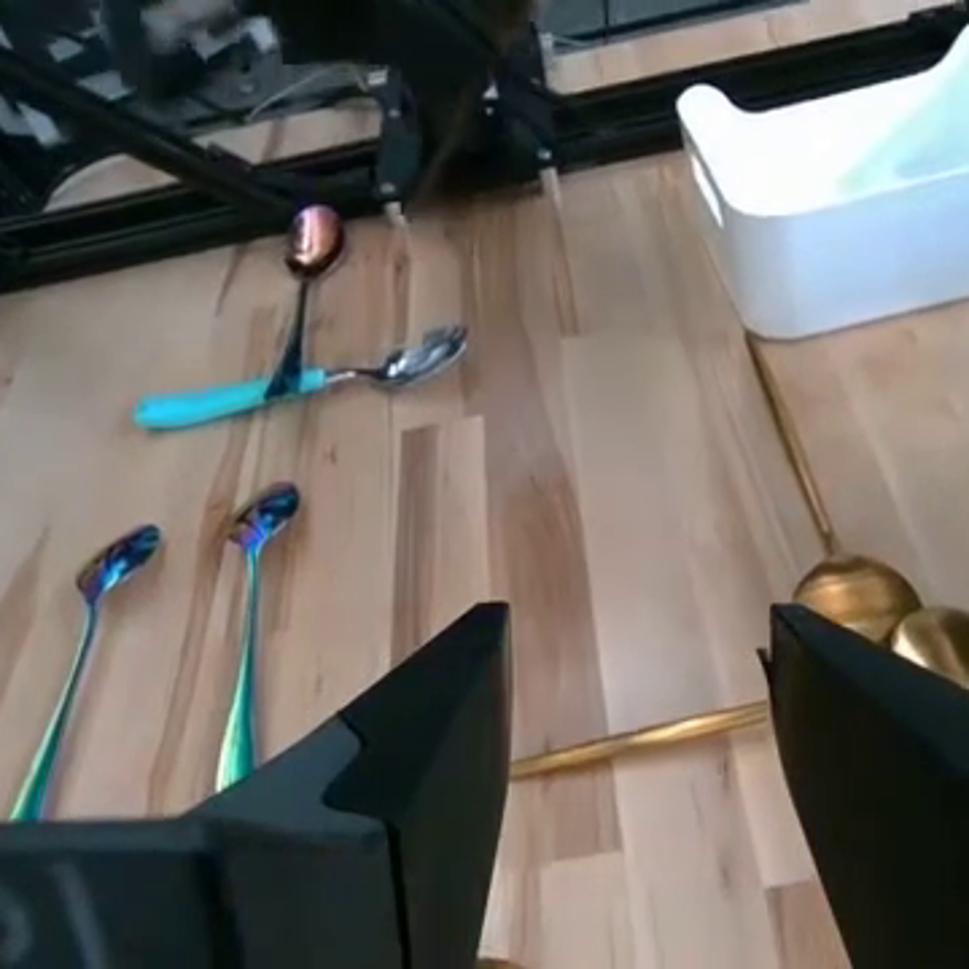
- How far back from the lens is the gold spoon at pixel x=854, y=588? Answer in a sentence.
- It's roughly 337 mm from the lens.
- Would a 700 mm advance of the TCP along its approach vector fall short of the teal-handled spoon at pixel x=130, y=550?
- no
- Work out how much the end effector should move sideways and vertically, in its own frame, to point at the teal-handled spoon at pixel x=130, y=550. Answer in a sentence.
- Move the gripper 224 mm to the left and 123 mm down.
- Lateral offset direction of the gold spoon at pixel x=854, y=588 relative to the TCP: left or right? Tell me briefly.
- Right for the gold spoon at pixel x=854, y=588.
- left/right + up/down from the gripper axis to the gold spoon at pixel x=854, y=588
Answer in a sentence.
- The sideways and vertical offset from the gripper's axis to the gold spoon at pixel x=854, y=588 is 99 mm to the right and 101 mm down.
